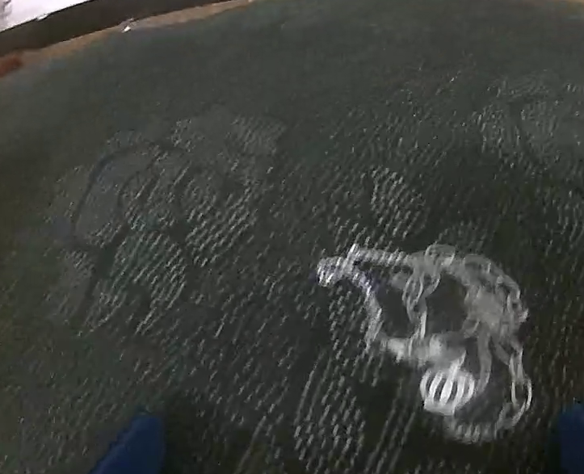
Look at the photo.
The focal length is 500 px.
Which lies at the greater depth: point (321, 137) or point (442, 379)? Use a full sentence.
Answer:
In terms of distance to the camera, between point (321, 137) and point (442, 379) the larger belongs to point (321, 137).
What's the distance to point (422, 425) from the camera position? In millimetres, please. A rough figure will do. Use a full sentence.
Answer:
In this image, the depth of point (422, 425) is roughly 106 mm.
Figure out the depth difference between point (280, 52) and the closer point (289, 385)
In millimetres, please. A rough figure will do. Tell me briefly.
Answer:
Depth-wise, point (280, 52) exceeds point (289, 385) by 100 mm.
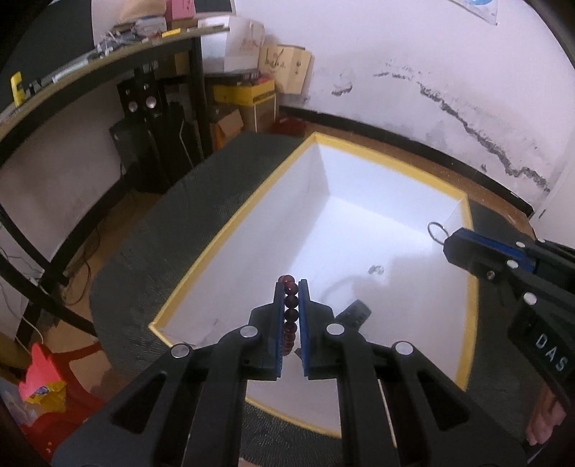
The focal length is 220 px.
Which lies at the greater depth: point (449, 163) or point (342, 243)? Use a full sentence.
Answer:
In terms of distance to the camera, between point (449, 163) and point (342, 243) the larger belongs to point (449, 163).
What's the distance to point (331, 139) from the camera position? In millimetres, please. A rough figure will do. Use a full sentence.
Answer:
In this image, the depth of point (331, 139) is roughly 287 mm.
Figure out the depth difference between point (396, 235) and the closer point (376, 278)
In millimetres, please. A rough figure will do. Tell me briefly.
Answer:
Depth-wise, point (396, 235) exceeds point (376, 278) by 46 mm.
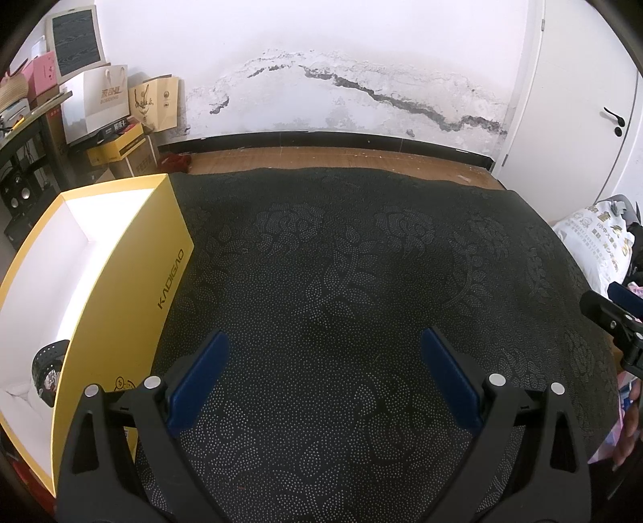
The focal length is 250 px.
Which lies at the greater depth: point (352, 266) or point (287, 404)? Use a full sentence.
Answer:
In terms of distance to the camera, between point (352, 266) and point (287, 404) the larger belongs to point (352, 266).
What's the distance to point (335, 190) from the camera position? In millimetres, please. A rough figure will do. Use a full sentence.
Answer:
In this image, the depth of point (335, 190) is roughly 370 mm.
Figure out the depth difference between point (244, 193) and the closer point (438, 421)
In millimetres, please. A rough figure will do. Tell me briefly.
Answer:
Depth-wise, point (244, 193) exceeds point (438, 421) by 190 mm.
